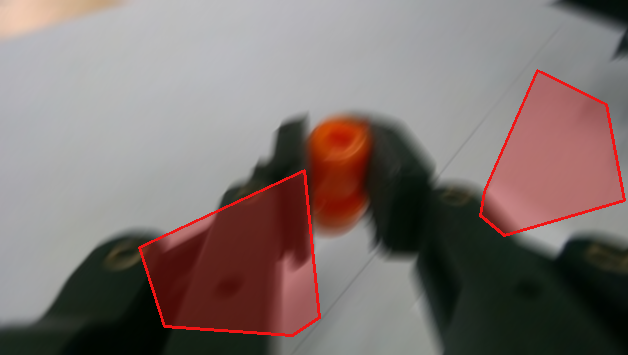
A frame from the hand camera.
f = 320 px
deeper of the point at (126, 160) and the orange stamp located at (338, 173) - the point at (126, 160)
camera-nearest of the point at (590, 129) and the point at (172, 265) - the point at (172, 265)
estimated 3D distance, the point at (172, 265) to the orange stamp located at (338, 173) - 5.6 centimetres
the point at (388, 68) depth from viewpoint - 26.9 centimetres
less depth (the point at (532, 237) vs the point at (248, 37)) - the point at (532, 237)
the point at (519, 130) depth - 24.2 centimetres
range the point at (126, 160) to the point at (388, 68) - 20.7 centimetres
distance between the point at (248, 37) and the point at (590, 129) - 28.7 centimetres
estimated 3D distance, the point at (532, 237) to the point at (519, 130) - 9.4 centimetres
